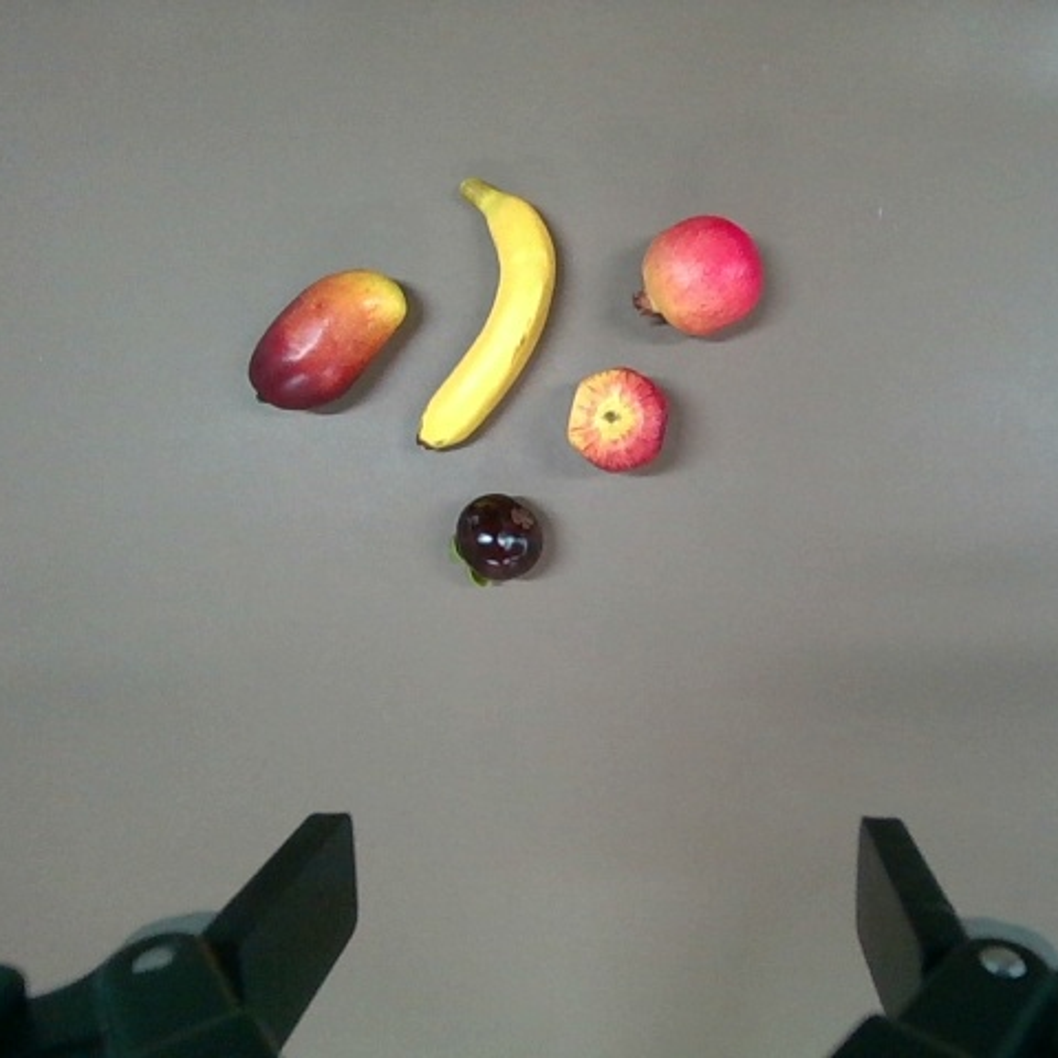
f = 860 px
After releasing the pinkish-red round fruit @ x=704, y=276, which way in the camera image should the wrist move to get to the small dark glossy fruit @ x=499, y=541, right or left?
left
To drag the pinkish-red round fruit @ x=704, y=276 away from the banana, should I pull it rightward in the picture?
yes
